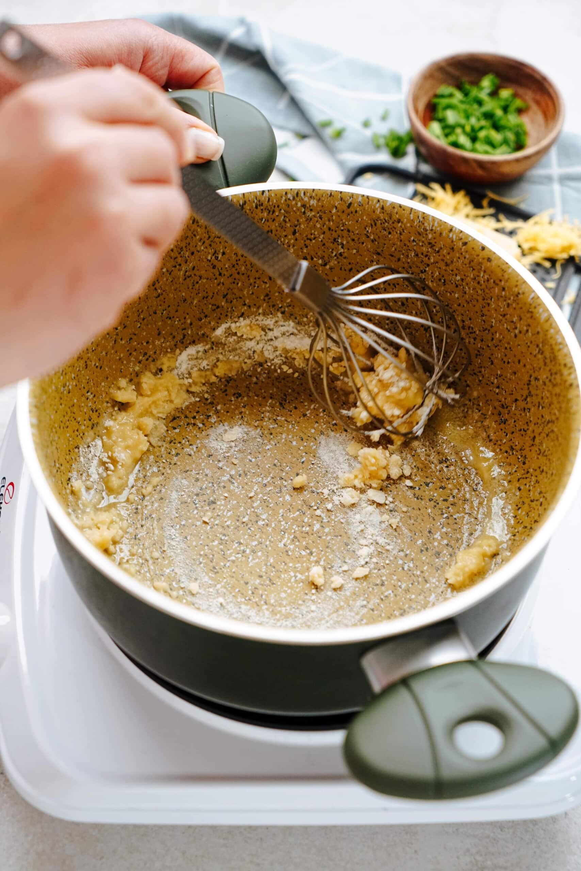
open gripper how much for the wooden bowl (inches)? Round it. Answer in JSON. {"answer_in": 4}
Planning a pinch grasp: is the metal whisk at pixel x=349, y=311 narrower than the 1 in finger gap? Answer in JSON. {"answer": false}
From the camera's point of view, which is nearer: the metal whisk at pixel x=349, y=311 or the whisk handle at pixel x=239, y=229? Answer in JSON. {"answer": "whisk handle"}
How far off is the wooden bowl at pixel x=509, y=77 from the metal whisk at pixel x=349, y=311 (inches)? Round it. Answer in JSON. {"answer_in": 11}
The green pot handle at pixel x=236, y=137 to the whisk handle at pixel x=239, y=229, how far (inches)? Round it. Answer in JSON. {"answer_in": 4}
